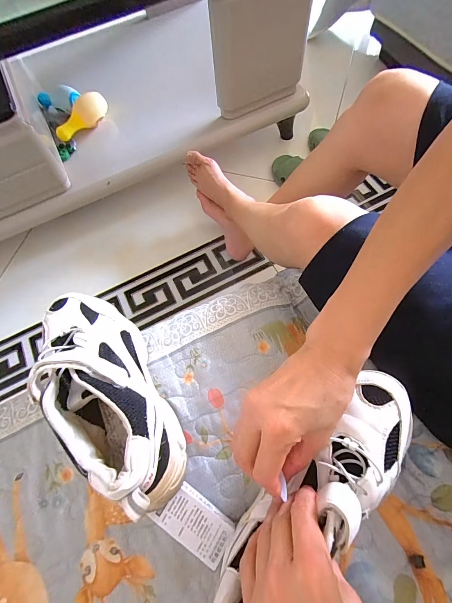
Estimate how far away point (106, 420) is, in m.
0.25
